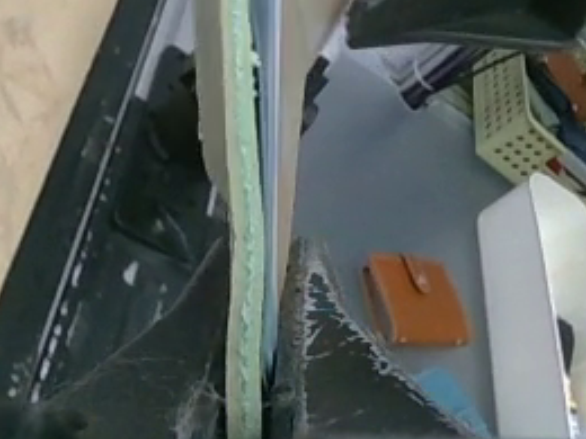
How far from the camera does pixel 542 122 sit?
3.322 ft

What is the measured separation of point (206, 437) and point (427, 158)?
0.862m

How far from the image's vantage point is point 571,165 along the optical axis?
3.176 feet

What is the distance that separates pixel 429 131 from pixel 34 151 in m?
0.477

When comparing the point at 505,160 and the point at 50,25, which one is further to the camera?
the point at 505,160

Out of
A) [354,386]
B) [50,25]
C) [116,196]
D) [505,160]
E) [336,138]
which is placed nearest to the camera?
[354,386]

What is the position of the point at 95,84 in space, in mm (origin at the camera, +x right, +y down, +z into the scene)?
(-153, -106, 679)

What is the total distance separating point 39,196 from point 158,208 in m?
0.089

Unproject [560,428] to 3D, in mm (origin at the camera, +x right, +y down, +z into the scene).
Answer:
(10, 8, 34)

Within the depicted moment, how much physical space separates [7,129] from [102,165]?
7.3 cm

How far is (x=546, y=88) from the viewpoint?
1.061 m

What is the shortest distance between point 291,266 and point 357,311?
0.609 meters

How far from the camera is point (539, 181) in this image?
34.36 inches

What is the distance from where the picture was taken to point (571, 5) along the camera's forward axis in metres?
0.231

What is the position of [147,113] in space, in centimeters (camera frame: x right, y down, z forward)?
(-11.4, -8.4, 68.9)

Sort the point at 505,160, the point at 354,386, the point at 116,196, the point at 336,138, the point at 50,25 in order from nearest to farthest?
the point at 354,386 → the point at 116,196 → the point at 50,25 → the point at 336,138 → the point at 505,160

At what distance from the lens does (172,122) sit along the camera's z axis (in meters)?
0.667

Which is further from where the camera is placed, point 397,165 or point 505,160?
point 505,160

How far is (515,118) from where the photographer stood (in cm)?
95.3

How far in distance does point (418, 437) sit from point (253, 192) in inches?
2.60

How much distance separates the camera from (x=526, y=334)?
783 mm

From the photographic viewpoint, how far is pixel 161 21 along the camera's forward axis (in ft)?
2.516
